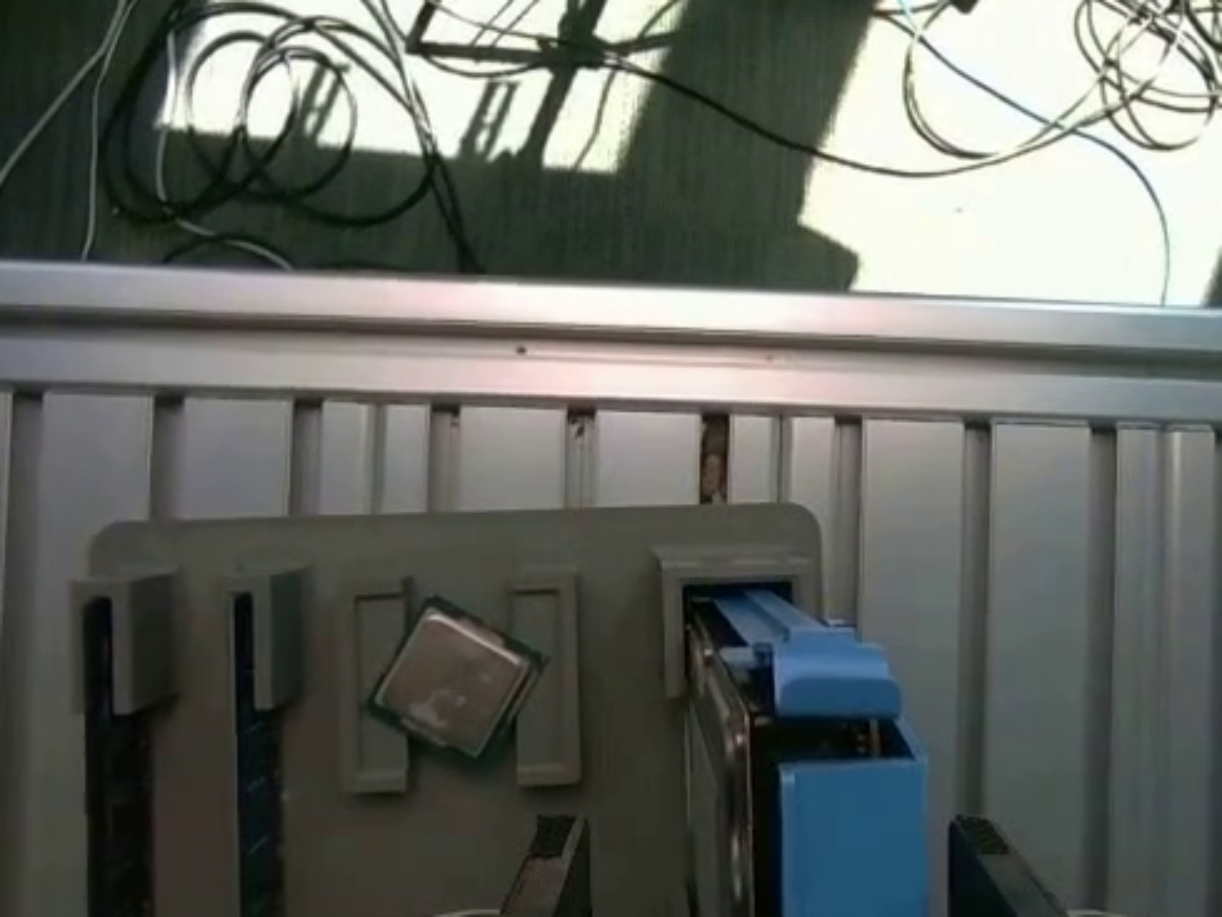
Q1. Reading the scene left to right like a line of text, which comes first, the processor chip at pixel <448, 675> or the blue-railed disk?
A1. the processor chip

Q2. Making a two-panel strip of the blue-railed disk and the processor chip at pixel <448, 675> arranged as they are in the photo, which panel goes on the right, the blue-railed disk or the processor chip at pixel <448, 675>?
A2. the blue-railed disk

